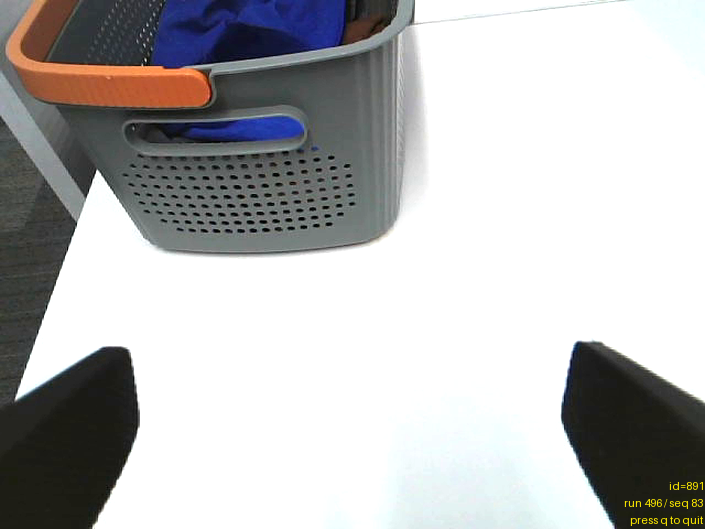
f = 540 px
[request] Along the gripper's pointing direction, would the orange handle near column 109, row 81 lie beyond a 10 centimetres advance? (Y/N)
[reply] Y.
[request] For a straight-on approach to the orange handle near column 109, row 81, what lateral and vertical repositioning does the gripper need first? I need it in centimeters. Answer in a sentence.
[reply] The alignment correction needed for the orange handle near column 109, row 81 in the end effector's frame is 13.7 centimetres left and 4.5 centimetres up.
